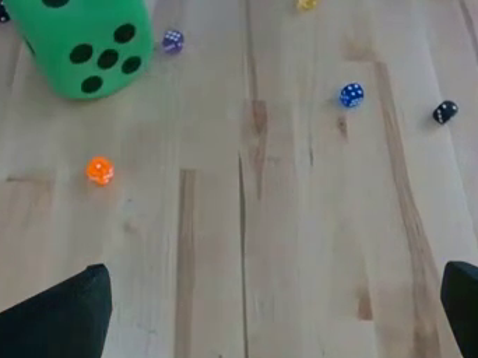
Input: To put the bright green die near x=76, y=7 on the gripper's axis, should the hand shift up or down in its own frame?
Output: up
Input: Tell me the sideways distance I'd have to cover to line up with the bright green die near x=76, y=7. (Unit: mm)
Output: 119 millimetres left
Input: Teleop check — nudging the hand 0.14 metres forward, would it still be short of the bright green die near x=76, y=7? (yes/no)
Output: yes
